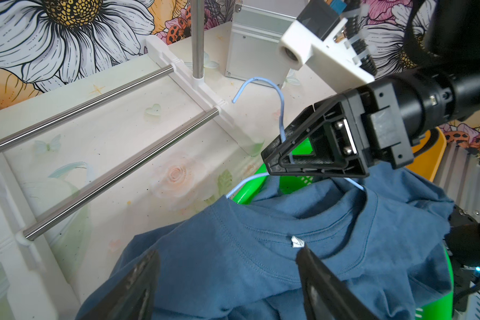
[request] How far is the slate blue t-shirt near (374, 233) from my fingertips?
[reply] 0.218 metres
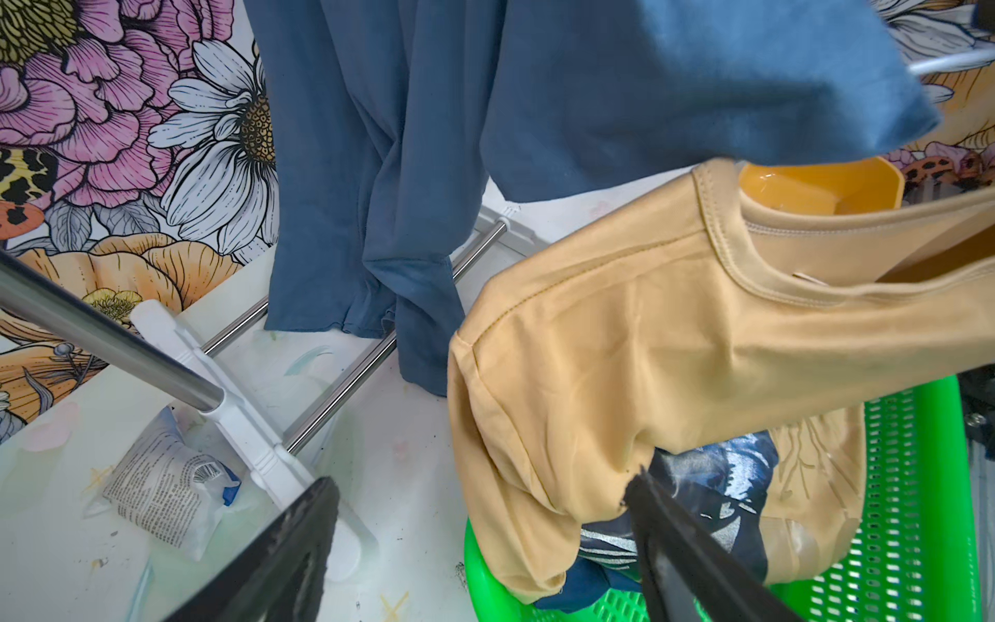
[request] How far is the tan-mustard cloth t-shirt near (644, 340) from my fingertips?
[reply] 0.105 metres
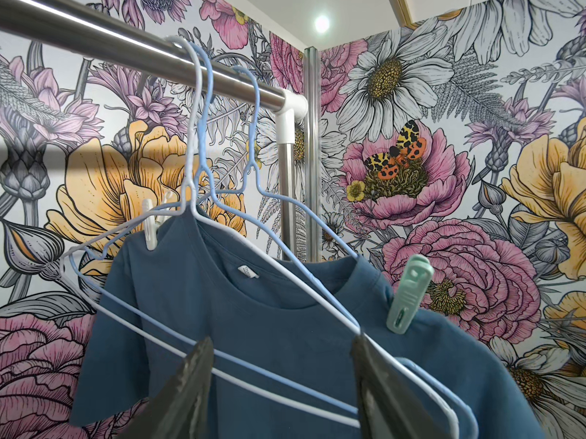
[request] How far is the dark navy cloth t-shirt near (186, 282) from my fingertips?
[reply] 0.217 metres
